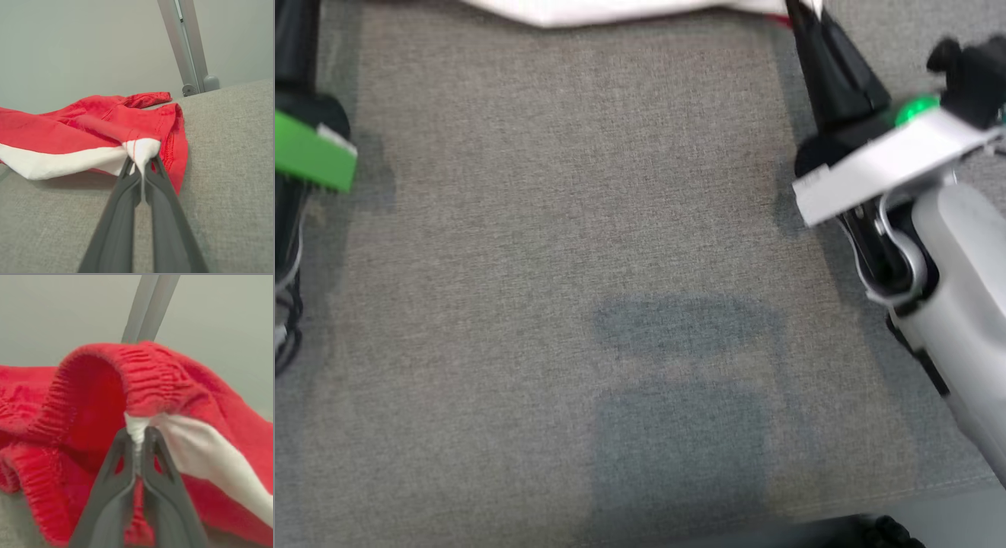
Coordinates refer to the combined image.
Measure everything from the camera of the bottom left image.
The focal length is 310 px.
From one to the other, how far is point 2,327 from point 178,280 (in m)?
0.279

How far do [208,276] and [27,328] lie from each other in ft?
1.010

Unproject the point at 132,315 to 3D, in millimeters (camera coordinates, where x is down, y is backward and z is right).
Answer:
(-153, -487, -6)

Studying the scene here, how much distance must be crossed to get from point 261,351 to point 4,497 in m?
0.673

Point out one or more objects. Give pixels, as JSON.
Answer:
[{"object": "garment", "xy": [259, 468]}]

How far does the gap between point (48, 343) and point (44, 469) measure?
0.366m

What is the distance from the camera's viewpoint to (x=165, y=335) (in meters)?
0.548

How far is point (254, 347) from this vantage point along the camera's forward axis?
2.188 feet

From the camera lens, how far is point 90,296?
0.442 meters

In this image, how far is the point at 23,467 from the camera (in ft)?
0.400

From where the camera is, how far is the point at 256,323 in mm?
626

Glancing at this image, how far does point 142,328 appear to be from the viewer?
51.2 centimetres

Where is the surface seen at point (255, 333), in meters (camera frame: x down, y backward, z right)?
(-0.164, -0.643, 0.249)

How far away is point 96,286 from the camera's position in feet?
1.436

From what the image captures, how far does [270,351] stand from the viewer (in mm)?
693
